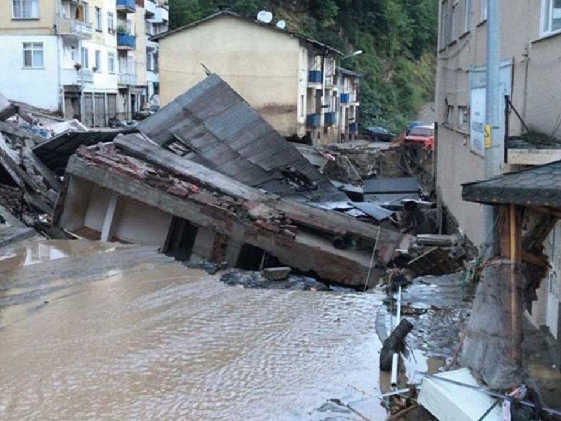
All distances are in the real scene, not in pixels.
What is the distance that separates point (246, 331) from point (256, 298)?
203 cm

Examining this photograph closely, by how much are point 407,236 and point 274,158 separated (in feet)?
19.7

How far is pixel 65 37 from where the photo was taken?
41.2 m

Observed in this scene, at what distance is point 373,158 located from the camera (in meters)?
35.8

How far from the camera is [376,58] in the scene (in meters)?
62.1

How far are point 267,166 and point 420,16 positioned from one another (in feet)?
180

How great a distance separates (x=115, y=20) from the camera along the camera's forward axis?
51520 millimetres

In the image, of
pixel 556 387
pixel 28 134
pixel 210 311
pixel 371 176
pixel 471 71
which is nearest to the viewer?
pixel 556 387

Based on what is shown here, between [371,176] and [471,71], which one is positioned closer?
[471,71]

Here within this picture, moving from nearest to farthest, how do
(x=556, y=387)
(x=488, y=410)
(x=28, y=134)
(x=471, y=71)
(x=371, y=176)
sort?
(x=488, y=410)
(x=556, y=387)
(x=471, y=71)
(x=28, y=134)
(x=371, y=176)

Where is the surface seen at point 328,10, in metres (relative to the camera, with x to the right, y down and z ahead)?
(3.46, -14.57, 55.62)

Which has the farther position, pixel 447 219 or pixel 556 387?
pixel 447 219

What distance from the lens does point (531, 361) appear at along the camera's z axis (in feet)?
27.2

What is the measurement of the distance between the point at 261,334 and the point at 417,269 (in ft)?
16.9

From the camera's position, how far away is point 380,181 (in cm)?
2579

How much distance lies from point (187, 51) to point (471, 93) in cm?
2563

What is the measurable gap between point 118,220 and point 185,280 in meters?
4.80

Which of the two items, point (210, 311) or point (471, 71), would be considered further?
point (471, 71)

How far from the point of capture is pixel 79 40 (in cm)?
4297

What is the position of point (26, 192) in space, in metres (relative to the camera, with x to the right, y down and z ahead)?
(-7.06, -0.51, 20.89)

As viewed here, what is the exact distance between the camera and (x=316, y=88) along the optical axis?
4097cm

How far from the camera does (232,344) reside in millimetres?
9685

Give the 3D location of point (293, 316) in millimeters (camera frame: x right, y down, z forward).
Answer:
(192, 1547, 11184)
